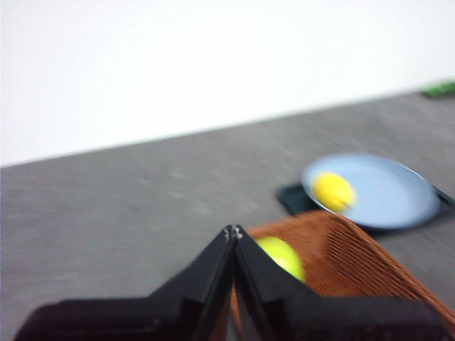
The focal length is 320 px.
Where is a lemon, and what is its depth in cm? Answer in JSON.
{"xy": [334, 192], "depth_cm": 51.4}
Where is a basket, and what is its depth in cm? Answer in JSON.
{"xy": [346, 264], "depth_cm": 42.3}
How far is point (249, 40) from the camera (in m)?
0.788
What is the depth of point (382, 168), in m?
0.637
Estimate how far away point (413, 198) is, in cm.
55.7
